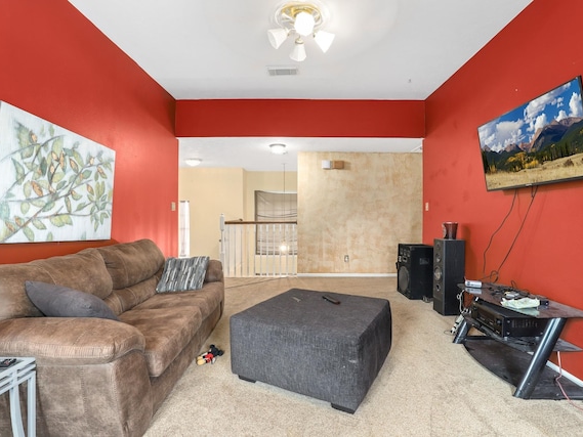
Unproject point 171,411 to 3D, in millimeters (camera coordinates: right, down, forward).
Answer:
(-680, 1102, 1642)

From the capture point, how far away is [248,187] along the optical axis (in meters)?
8.14

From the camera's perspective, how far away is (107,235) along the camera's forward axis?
2792 mm

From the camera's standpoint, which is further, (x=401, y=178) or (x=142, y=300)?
(x=401, y=178)

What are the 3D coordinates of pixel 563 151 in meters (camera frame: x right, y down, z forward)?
(1.80, -0.44, 1.86)

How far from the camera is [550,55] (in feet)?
6.95

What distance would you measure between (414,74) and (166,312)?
147 inches

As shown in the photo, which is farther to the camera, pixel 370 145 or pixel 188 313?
pixel 370 145

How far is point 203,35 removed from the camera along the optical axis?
9.09 ft

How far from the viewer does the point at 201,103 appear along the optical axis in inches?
172

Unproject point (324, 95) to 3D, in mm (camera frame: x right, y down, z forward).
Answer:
(486, -1800, 4174)

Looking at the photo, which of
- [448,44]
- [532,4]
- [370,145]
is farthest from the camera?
[370,145]

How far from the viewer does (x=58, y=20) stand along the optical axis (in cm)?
227

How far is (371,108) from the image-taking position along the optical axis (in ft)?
14.2

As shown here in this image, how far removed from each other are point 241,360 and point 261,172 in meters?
6.67

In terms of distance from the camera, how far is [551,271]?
2.06m

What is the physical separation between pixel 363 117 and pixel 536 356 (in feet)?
11.7

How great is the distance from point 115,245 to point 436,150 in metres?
4.05

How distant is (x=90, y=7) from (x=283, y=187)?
6044mm

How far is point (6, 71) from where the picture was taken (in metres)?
1.86

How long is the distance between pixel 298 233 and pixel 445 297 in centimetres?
293

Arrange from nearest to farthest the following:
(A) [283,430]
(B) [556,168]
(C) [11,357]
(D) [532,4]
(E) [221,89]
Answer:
(C) [11,357] → (A) [283,430] → (B) [556,168] → (D) [532,4] → (E) [221,89]

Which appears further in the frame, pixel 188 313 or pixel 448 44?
pixel 448 44
